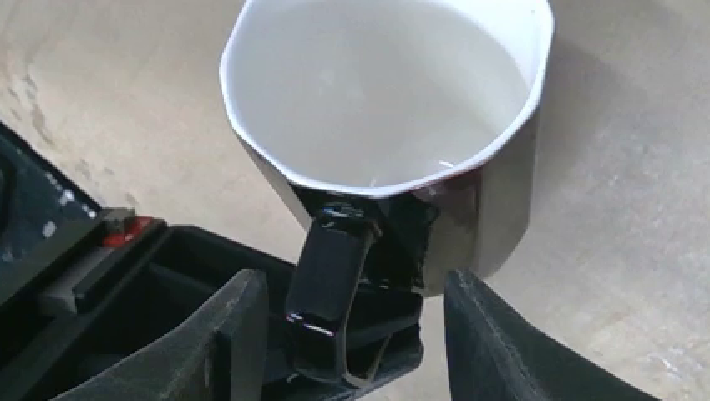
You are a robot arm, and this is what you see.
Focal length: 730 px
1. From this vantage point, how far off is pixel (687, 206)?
The camera is 9.8 inches from pixel (687, 206).
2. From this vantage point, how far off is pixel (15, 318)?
The camera is 6.8 inches from pixel (15, 318).
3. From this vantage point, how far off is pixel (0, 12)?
The camera is 15.4 inches from pixel (0, 12).
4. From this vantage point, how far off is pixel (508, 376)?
The camera is 3.5 inches from pixel (508, 376).
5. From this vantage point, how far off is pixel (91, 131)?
The camera is 15.2 inches from pixel (91, 131).
